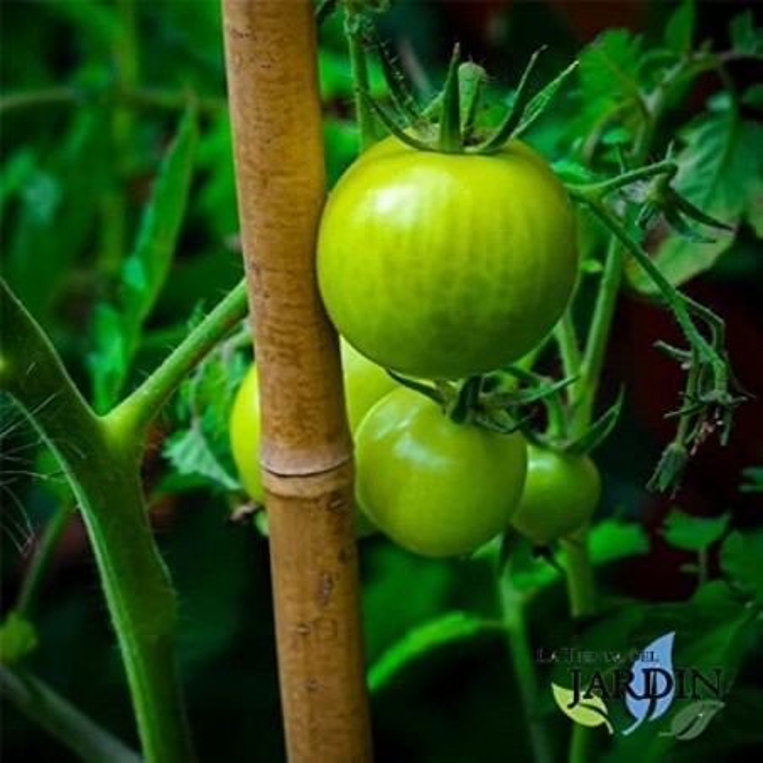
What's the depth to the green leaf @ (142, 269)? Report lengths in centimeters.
69.7
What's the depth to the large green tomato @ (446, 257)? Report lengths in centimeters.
45.9
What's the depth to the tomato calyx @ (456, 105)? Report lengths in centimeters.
46.4
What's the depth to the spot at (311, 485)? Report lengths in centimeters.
51.5
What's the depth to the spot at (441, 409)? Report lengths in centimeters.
52.3
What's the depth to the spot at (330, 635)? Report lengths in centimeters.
52.8
